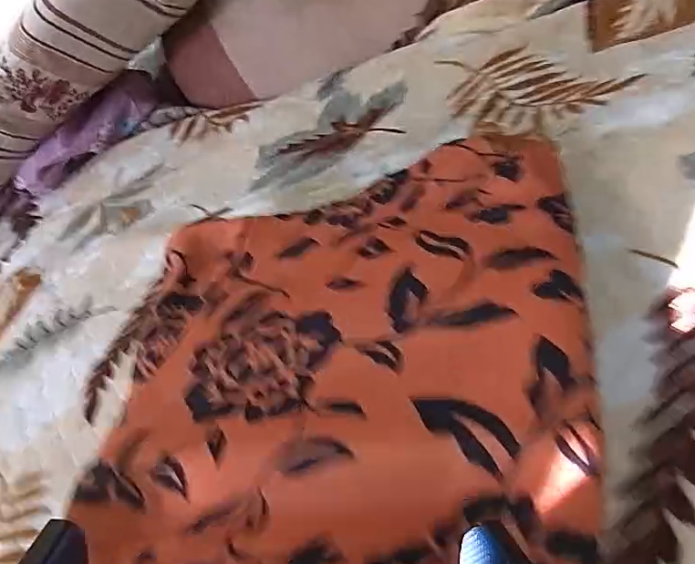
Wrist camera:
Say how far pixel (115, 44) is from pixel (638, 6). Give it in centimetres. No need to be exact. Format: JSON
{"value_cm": 56}

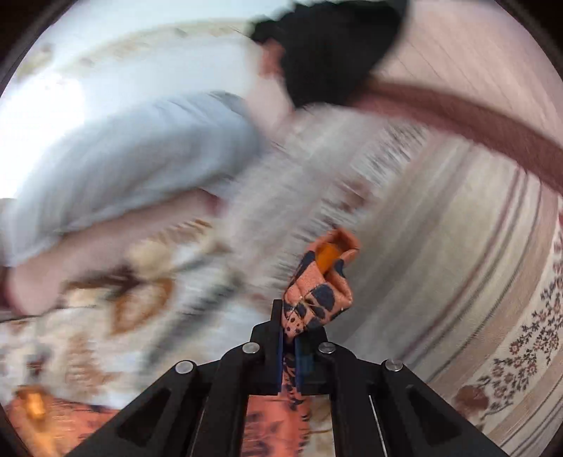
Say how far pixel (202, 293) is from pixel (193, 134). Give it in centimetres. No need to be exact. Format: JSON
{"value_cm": 25}

